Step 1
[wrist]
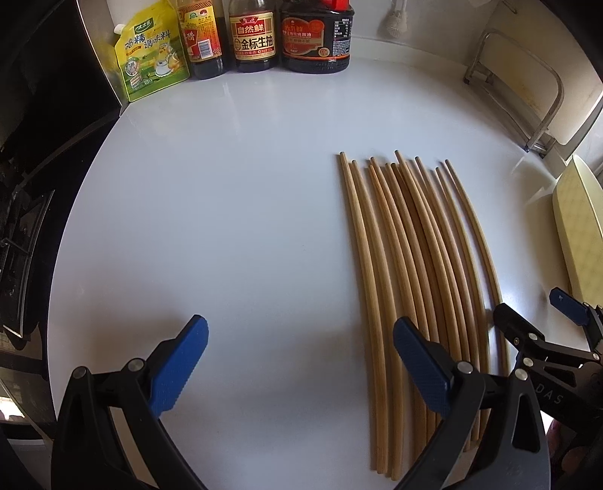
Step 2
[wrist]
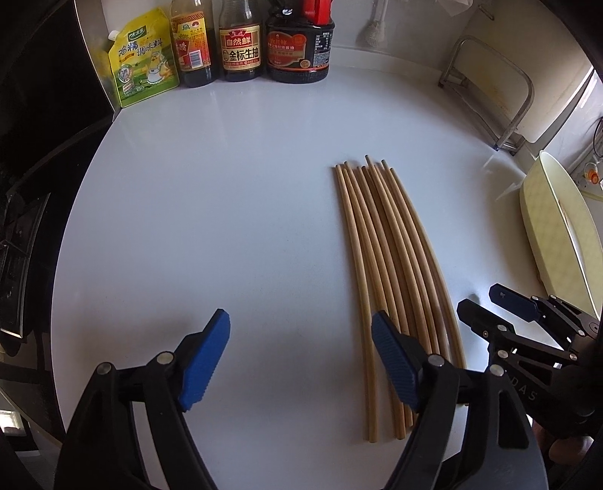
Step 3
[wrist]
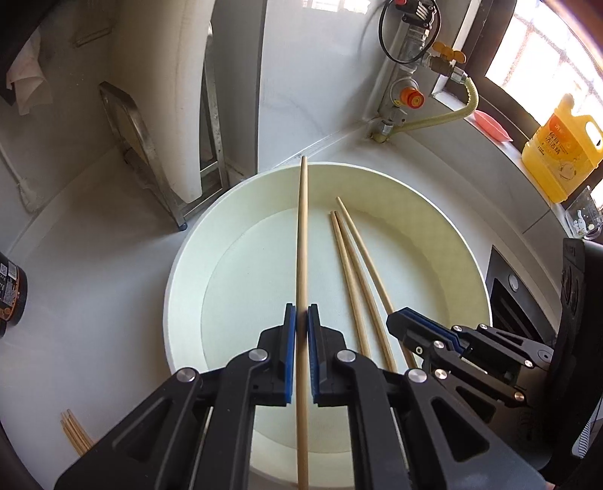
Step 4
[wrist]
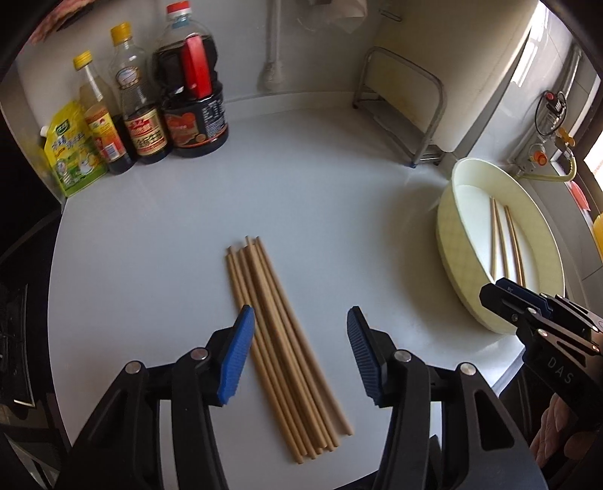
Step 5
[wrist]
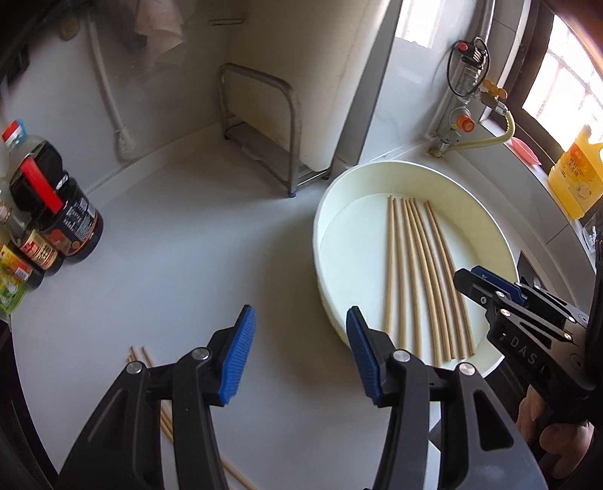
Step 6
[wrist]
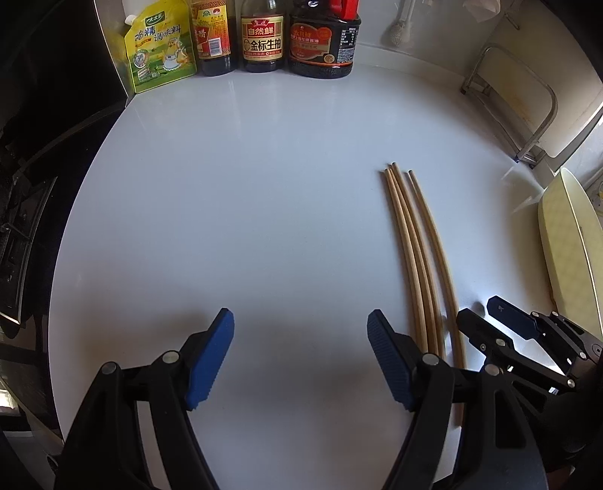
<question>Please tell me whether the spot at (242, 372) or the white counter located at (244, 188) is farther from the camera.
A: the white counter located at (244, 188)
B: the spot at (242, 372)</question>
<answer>A: the white counter located at (244, 188)</answer>
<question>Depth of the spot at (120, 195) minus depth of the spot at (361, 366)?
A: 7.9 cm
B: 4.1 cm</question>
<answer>B: 4.1 cm</answer>
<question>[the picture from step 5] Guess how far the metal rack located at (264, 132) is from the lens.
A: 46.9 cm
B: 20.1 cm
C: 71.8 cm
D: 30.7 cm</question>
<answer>D: 30.7 cm</answer>
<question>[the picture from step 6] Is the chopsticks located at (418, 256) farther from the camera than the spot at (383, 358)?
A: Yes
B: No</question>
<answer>A: Yes</answer>
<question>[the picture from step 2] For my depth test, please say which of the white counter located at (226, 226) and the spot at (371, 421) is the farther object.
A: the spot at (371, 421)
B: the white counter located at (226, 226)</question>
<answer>B: the white counter located at (226, 226)</answer>
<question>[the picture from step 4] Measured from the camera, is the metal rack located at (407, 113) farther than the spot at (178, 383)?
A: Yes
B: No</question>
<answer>A: Yes</answer>
